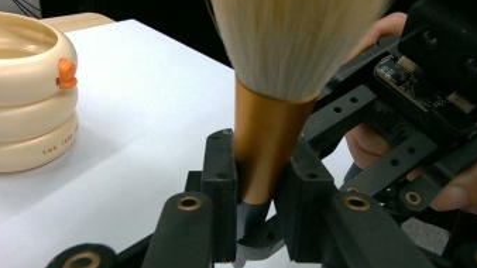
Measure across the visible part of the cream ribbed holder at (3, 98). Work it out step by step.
True span ≈ 12.7 cm
Edges: (4, 13), (4, 171)
Span in pixels = 171 - 13 = 158 px
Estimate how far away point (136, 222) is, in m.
0.245
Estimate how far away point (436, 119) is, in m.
0.130
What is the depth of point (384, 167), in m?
0.125
